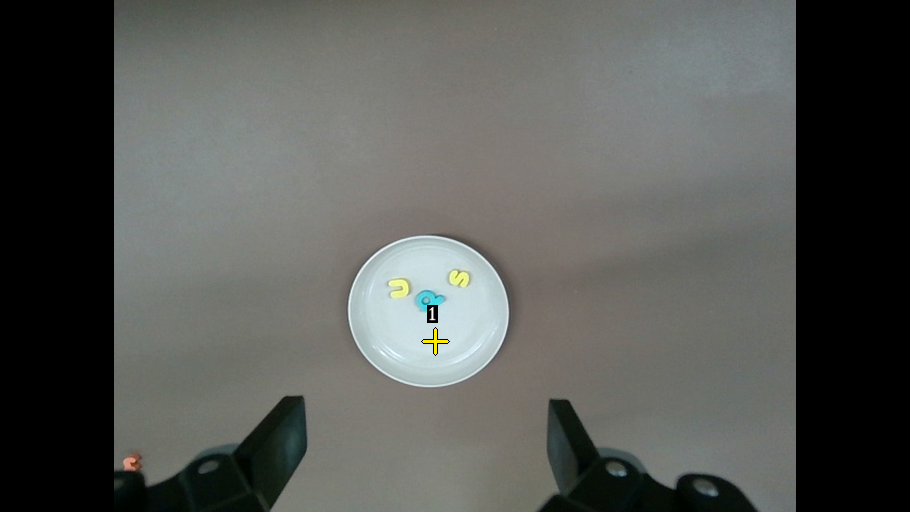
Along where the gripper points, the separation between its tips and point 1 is 0.37m.
